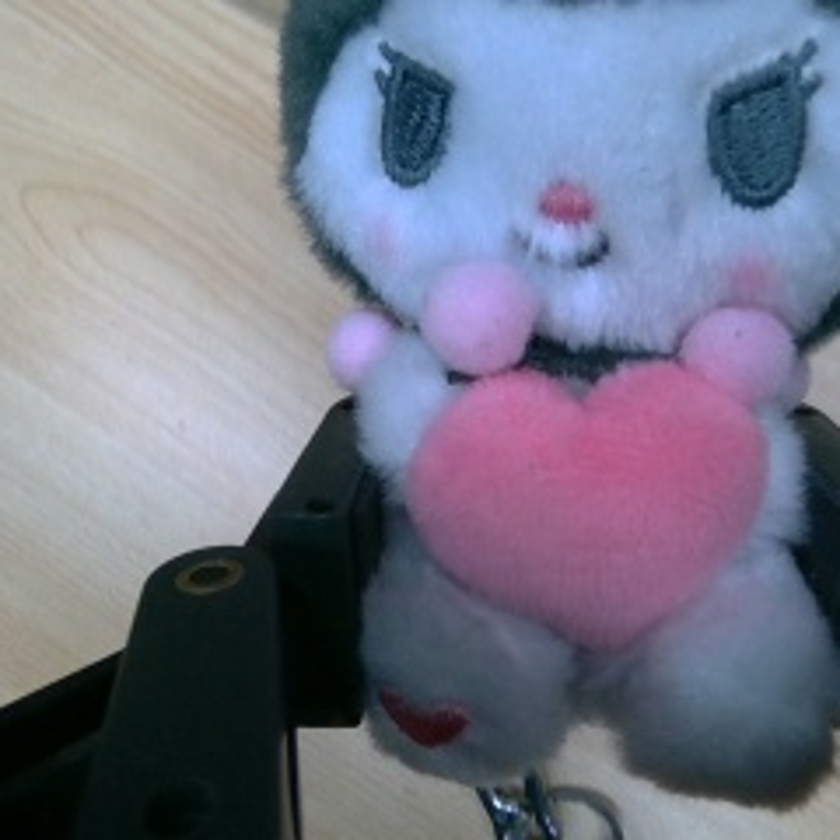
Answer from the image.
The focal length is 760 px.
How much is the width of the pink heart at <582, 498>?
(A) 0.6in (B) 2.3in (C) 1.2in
(C)
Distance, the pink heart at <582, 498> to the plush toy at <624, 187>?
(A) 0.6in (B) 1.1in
(B)
